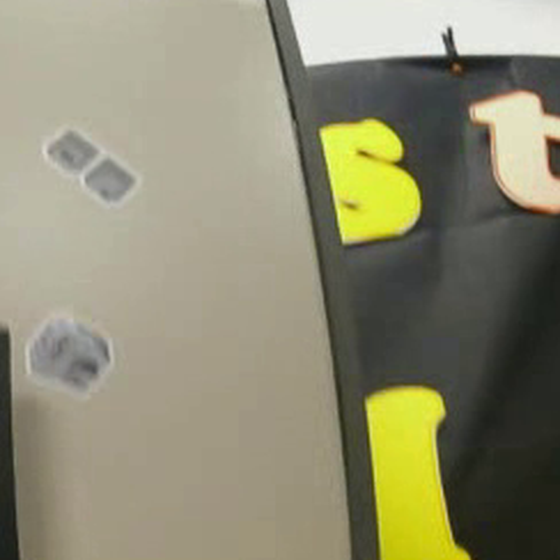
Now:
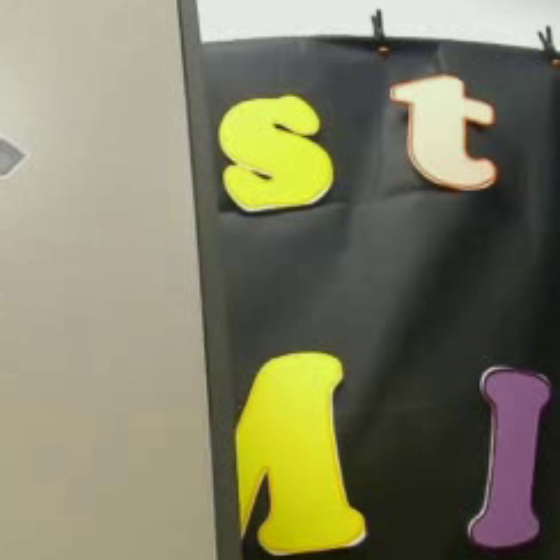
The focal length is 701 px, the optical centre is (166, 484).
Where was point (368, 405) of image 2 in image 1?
[471, 439]
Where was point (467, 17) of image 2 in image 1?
[534, 29]
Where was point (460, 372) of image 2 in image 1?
[558, 400]
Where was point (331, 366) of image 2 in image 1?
[432, 400]
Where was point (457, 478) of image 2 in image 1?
[559, 510]
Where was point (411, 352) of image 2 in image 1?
[511, 381]
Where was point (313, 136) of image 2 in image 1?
[397, 162]
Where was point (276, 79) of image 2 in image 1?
[354, 104]
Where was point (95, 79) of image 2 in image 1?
[193, 107]
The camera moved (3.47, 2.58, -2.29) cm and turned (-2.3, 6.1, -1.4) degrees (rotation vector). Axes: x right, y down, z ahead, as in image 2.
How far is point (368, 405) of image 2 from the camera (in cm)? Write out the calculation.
Same point in image 1: (471, 439)
Lens distortion: too large to triangulate
Depth ≈ 88.3 cm
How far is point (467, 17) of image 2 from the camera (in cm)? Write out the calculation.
Same point in image 1: (534, 29)
Lens distortion: too large to triangulate
Depth ≈ 85.0 cm
